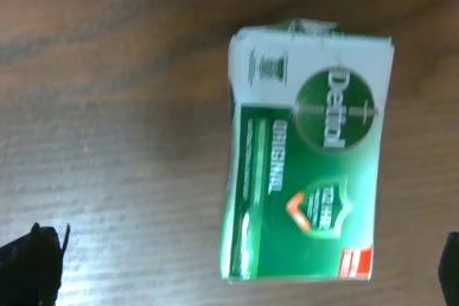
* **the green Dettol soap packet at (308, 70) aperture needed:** 4.9 cm
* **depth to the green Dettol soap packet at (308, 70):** 12.3 cm
